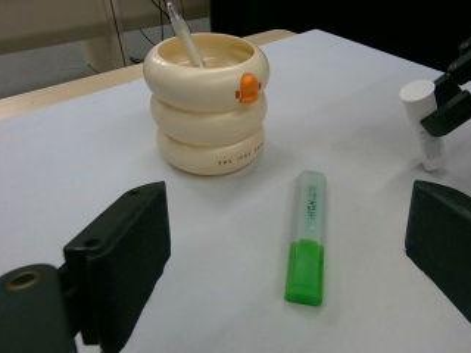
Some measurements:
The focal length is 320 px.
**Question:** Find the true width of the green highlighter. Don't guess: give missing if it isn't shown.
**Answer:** 0.9 in

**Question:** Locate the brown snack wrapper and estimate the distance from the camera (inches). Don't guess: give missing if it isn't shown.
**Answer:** missing

